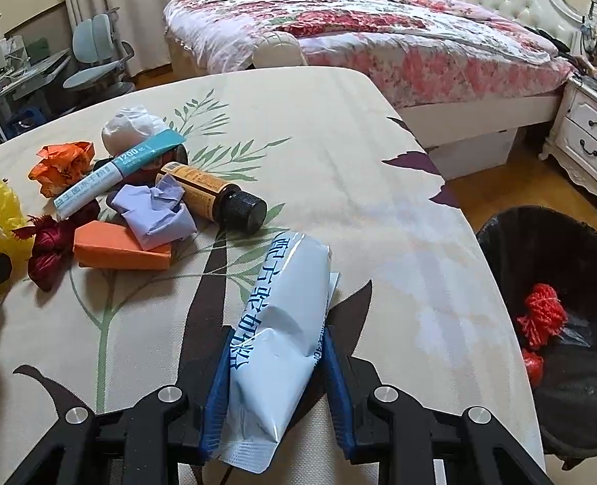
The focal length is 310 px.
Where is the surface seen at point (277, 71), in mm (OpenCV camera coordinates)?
(-23, -211, 346)

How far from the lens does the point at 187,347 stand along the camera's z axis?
0.407 ft

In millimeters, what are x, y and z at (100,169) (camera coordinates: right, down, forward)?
(-119, -46, 160)

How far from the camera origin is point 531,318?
29.6 cm

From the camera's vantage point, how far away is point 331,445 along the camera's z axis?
10.0cm

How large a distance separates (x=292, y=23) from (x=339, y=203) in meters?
0.600

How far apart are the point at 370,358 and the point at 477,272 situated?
84mm

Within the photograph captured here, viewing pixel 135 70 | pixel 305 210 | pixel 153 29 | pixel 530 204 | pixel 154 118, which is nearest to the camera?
pixel 305 210

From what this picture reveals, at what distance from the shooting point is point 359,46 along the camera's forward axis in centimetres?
58.5

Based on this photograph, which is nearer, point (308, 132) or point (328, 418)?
point (328, 418)

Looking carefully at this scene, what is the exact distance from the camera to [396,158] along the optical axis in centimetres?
21.9

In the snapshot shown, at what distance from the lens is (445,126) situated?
893mm

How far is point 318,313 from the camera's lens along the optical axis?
0.373 feet

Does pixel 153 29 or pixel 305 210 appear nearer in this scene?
pixel 305 210

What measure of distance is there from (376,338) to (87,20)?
2692 mm

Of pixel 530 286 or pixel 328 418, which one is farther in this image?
pixel 530 286

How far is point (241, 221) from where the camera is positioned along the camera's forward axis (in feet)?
0.513

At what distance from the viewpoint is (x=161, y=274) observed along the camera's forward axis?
0.149 m

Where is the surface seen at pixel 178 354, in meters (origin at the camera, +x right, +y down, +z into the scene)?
(-0.051, 0.048, 0.122)

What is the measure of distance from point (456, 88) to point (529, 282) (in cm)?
72.5

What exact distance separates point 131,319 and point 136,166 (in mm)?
94

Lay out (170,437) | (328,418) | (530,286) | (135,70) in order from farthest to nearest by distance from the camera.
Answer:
(135,70)
(530,286)
(328,418)
(170,437)

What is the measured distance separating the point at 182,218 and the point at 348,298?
0.290 ft
